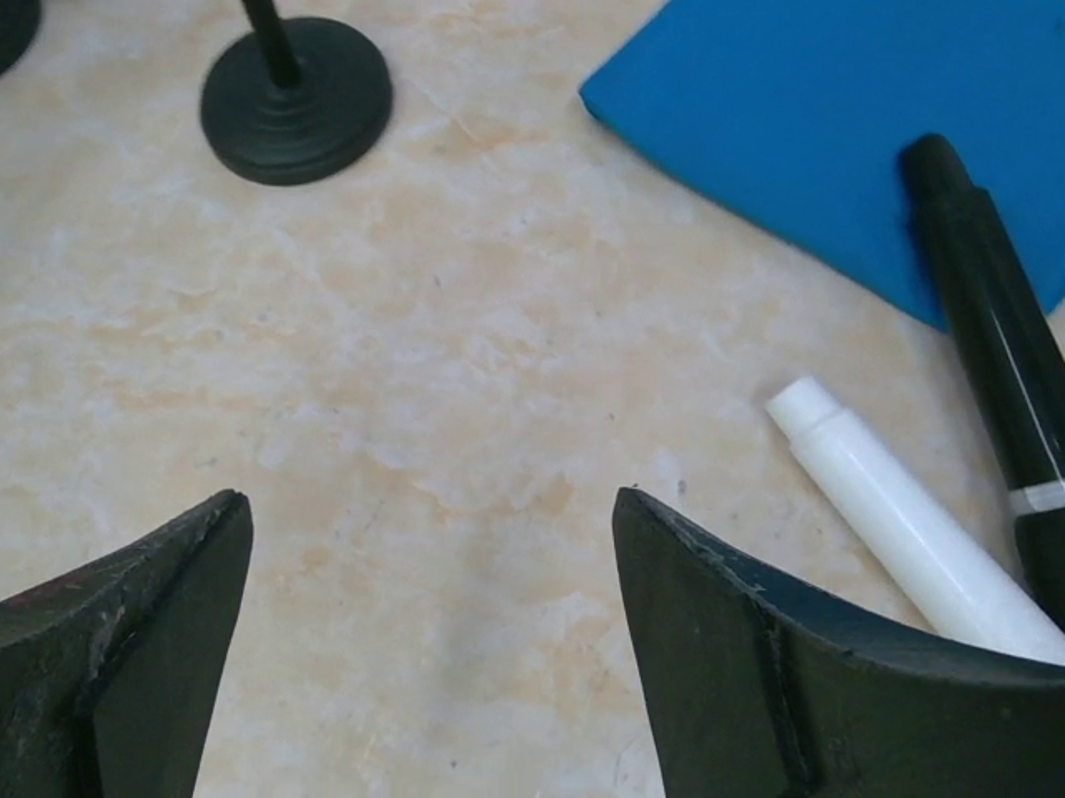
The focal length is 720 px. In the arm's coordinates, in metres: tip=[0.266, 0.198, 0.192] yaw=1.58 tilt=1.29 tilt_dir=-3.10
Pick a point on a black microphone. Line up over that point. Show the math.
Black microphone: at (1012, 366)
Going straight down, the gripper lands at: (479, 616)
Error right in the picture ≈ 0.221 m
Error up in the picture ≈ 0.091 m
Picture right, in the arm's axes = (cos(yaw), sin(yaw)) = (cos(1.58), sin(1.58)) = (-0.009, 1.000)
Picture up, in the arm's axes = (-sin(yaw), cos(yaw)) = (-1.000, -0.009)
Move = error right · picture right + error up · picture up = 0.221 · (-0.009, 1.000) + 0.091 · (-1.000, -0.009) = (-0.093, 0.220) m
Target = tip + move = (0.266, 0.198) + (-0.093, 0.220) = (0.173, 0.418) m
Length of the move = √((-0.093)² + 0.220²) = 0.239 m
Lined up before the move (within 0.02 m)? 0.239 ≥ 0.02, so no
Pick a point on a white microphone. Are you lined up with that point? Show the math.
White microphone: at (912, 531)
Going straight down, the gripper lands at: (479, 616)
Error right in the picture ≈ 0.171 m
Error up in the picture ≈ 0.026 m
Picture right, in the arm's axes = (cos(yaw), sin(yaw)) = (cos(1.58), sin(1.58)) = (-0.009, 1.000)
Picture up, in the arm's axes = (-sin(yaw), cos(yaw)) = (-1.000, -0.009)
Move = error right · picture right + error up · picture up = 0.171 · (-0.009, 1.000) + 0.026 · (-1.000, -0.009) = (-0.028, 0.171) m
Target = tip + move = (0.266, 0.198) + (-0.028, 0.171) = (0.238, 0.369) m
Length of the move = √((-0.028)² + 0.171²) = 0.173 m
Lined up (within 0.02 m)? 0.173 ≥ 0.02, so no
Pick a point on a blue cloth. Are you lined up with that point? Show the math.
Blue cloth: at (826, 115)
Going straight down, the gripper lands at: (479, 616)
Error right in the picture ≈ 0.178 m
Error up in the picture ≈ 0.235 m
Picture right, in the arm's axes = (cos(yaw), sin(yaw)) = (cos(1.58), sin(1.58)) = (-0.009, 1.000)
Picture up, in the arm's axes = (-sin(yaw), cos(yaw)) = (-1.000, -0.009)
Move = error right · picture right + error up · picture up = 0.178 · (-0.009, 1.000) + 0.235 · (-1.000, -0.009) = (-0.237, 0.176) m
Target = tip + move = (0.266, 0.198) + (-0.237, 0.176) = (0.029, 0.374) m
Length of the move = √((-0.237)² + 0.176²) = 0.295 m
Lined up (within 0.02 m)? 0.295 ≥ 0.02, so no
